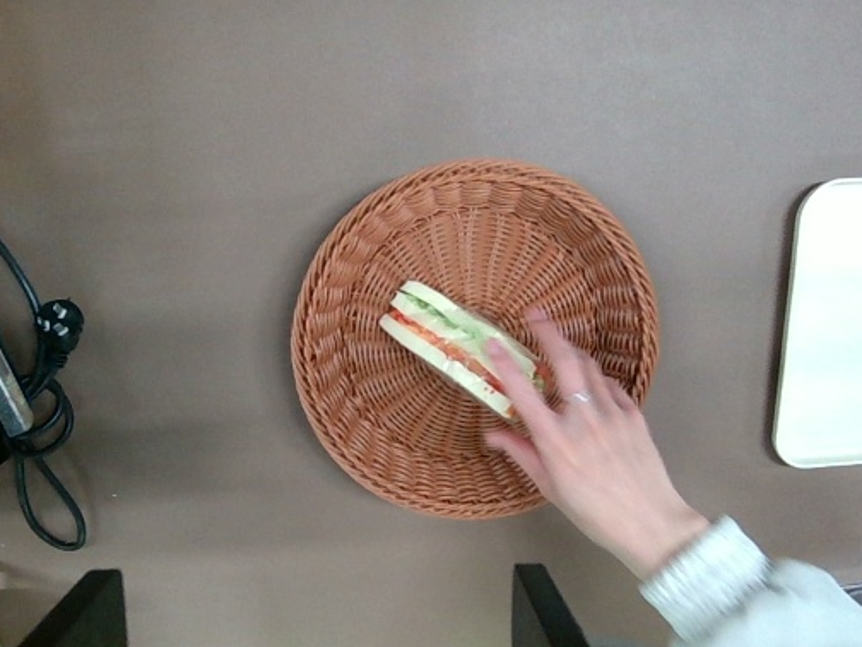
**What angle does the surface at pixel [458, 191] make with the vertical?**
30°

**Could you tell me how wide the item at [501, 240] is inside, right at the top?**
27 centimetres

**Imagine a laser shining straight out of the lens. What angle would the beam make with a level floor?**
76°

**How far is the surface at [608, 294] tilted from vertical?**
32°

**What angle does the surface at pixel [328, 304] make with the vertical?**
30°

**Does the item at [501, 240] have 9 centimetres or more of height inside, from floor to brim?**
Nope

